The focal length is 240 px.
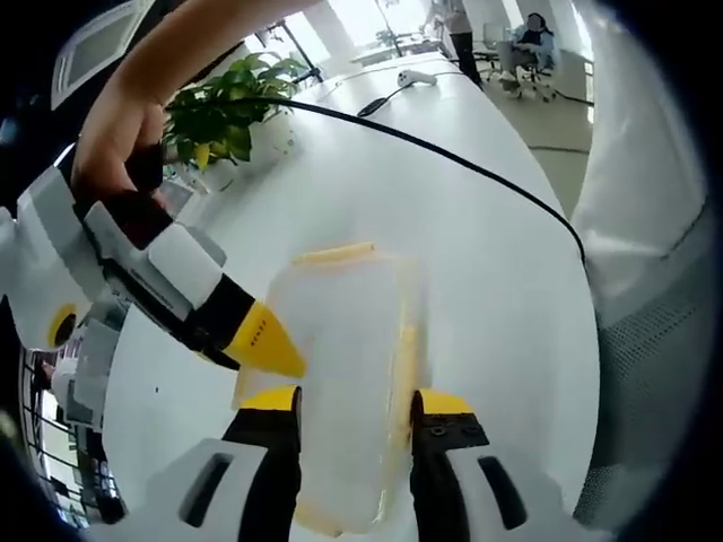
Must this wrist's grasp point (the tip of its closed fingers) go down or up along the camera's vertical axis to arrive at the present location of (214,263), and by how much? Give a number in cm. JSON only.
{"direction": "up", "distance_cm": 5.7}

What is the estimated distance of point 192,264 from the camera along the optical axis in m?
0.079

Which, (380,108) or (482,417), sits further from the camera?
(380,108)

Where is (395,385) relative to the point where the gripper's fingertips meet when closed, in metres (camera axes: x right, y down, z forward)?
(0.032, 0.036, 0.054)

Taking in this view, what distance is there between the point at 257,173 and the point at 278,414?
656 mm

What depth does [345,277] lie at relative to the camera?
25.9cm

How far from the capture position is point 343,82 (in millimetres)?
1009

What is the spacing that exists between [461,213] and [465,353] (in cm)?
15.2

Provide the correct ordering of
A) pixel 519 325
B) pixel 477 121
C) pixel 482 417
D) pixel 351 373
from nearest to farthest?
pixel 482 417, pixel 519 325, pixel 351 373, pixel 477 121

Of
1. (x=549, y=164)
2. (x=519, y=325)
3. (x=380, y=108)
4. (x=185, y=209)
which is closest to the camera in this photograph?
(x=519, y=325)

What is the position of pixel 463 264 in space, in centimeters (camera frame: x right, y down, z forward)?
(9.8, -1.3, 21.0)

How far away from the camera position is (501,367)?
0.151 m

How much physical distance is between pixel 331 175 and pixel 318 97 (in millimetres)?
974

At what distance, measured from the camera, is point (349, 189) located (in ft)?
1.140

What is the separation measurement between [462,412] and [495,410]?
92mm

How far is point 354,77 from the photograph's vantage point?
1.042m

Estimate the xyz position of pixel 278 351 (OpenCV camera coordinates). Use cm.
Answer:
(-3.8, 3.5, 10.5)

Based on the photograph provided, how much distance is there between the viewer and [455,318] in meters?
0.188

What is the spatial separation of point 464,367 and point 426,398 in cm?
8.9

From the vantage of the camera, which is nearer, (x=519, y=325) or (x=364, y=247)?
(x=519, y=325)

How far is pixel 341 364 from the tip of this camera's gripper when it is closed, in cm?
8.6

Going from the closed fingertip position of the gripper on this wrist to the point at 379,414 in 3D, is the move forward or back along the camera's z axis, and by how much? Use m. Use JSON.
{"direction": "forward", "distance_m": 0.045}

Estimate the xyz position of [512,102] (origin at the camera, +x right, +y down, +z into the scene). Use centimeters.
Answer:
(166.2, -191.2, 164.2)

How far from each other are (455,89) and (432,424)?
71.5cm

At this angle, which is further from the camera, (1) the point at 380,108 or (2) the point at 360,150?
(1) the point at 380,108

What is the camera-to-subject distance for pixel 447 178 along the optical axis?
0.911 ft

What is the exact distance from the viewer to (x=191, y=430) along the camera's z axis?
0.751ft
